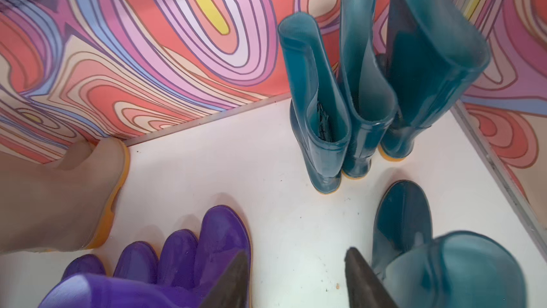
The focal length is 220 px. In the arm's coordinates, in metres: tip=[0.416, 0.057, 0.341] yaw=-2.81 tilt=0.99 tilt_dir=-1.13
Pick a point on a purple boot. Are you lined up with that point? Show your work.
Purple boot: at (153, 294)
Going straight down, the gripper lands at: (330, 267)
Gap right in the image ≈ -0.165 m
Gap up in the image ≈ -0.024 m
Image right, in the arm's axes = (cos(yaw), sin(yaw)) = (cos(-2.81), sin(-2.81)) = (-0.946, -0.326)
Image up, in the arm's axes = (-sin(yaw), cos(yaw)) = (0.326, -0.946)
Move = gap right × image right + gap up × image up = -0.165 × (-0.946, -0.326) + (-0.024) × (0.326, -0.946) = (0.148, 0.076) m
Goal = tip + move = (0.416, 0.057) + (0.148, 0.076) = (0.564, 0.133) m
Length of the move = √(0.148² + 0.076²) = 0.166 m
Lined up (within 0.02 m)? 0.166 ≥ 0.02, so no
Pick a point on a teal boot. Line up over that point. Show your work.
Teal boot: at (438, 50)
Going straight down, the gripper lands at: (330, 267)
Gap right in the image ≈ 0.123 m
Gap up in the image ≈ 0.167 m
Image right, in the arm's axes = (cos(yaw), sin(yaw)) = (cos(-2.81), sin(-2.81)) = (-0.946, -0.326)
Image up, in the arm's axes = (-sin(yaw), cos(yaw)) = (0.326, -0.946)
Move = gap right × image right + gap up × image up = 0.123 × (-0.946, -0.326) + 0.167 × (0.326, -0.946) = (-0.062, -0.198) m
Goal = tip + move = (0.416, 0.057) + (-0.062, -0.198) = (0.354, -0.141) m
Length of the move = √((-0.062)² + (-0.198)²) = 0.207 m
Lined up already (within 0.02 m)? 0.207 ≥ 0.02, so no
